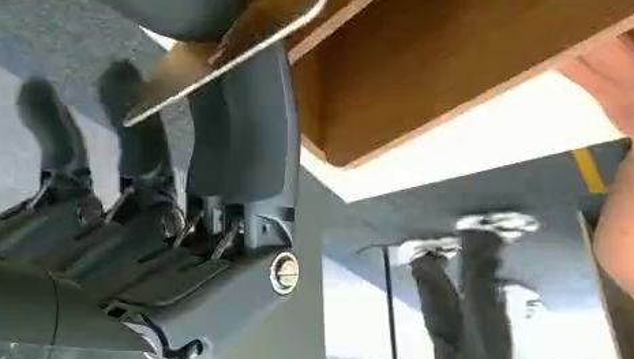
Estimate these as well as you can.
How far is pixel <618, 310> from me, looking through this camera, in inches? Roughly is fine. 90
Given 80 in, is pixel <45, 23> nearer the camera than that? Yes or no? Yes.
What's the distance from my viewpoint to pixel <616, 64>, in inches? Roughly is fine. 12
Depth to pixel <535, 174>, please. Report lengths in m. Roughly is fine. 2.22
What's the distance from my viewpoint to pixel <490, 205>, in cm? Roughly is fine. 247
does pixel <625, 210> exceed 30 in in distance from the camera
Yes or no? No.
